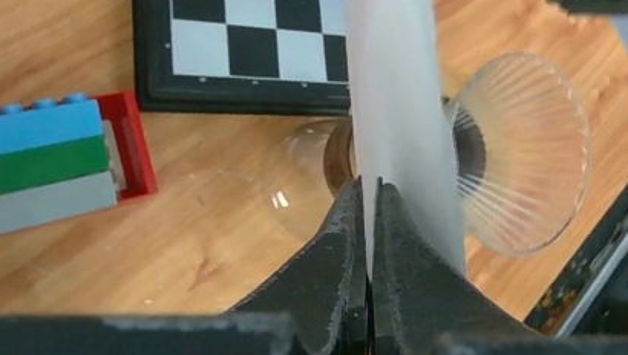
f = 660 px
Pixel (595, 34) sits 664 mm from the camera.
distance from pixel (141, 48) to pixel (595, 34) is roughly 476 mm
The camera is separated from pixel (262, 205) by 466 mm.
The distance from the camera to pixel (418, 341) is 69 mm.
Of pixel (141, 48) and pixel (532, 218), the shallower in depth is pixel (532, 218).
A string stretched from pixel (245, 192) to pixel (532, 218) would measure 202 mm.
